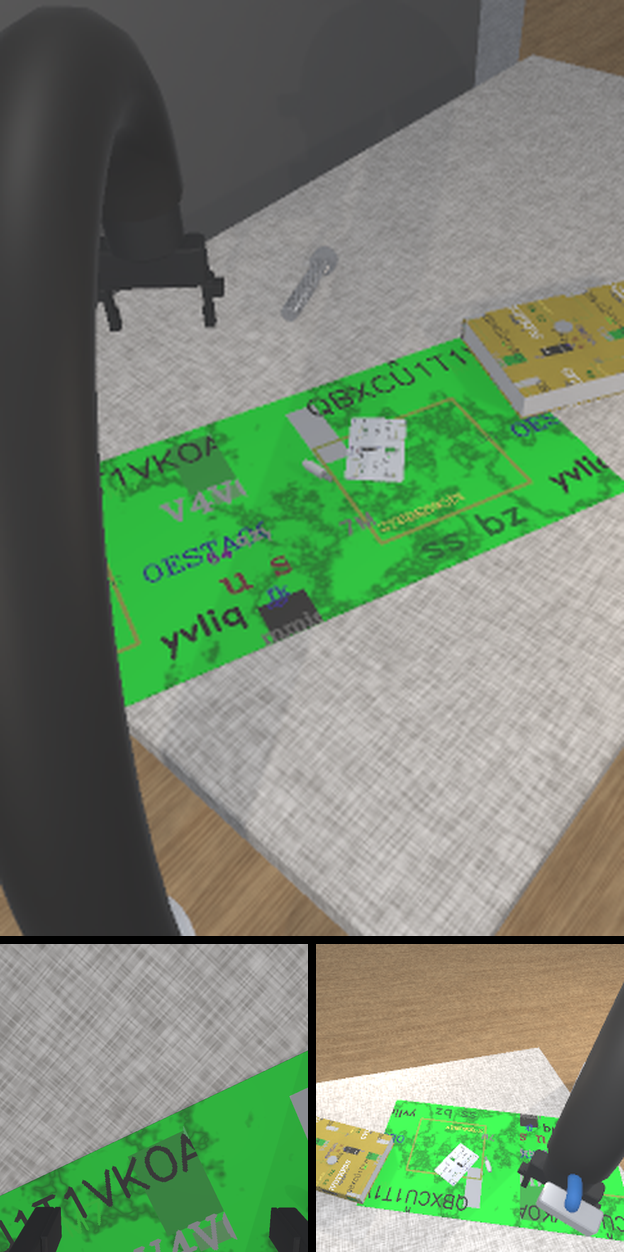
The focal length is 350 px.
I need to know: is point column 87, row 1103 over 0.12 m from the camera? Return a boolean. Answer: true
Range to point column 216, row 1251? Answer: In camera coordinates, point column 216, row 1251 has a depth of 0.272 m.
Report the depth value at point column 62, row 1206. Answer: In this image, the depth of point column 62, row 1206 is roughly 0.261 m.
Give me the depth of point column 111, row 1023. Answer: The camera is separated from point column 111, row 1023 by 0.243 m.
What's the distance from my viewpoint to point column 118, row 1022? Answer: Looking through the camera, point column 118, row 1022 is about 0.243 m away.
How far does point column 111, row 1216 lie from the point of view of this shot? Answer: Point column 111, row 1216 sits 0.264 m from the camera.
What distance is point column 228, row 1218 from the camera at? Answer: The distance between the lens and point column 228, row 1218 is 0.268 m.
